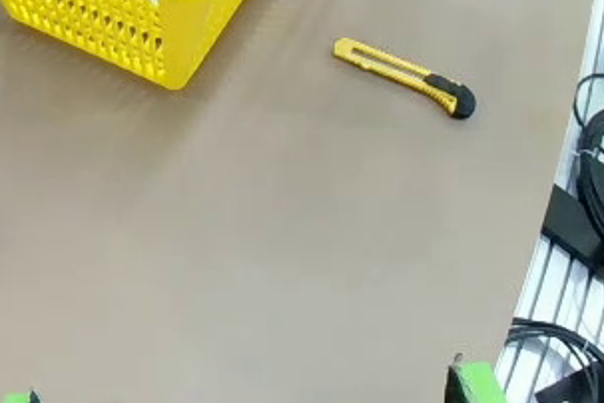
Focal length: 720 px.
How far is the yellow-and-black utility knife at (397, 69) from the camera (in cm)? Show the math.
Physical size ≈ 14.4 cm
Endpoints: (340, 39), (474, 109)
Size in the image = sqrt((474 - 340)^2 + (109 - 39)^2) = 151 px
Depth = focal length * physical size / size in the image = 720 * 14.4 / 151 = 68.7 cm
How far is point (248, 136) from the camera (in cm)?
62.4
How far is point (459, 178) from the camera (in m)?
0.618
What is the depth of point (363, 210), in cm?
59.8
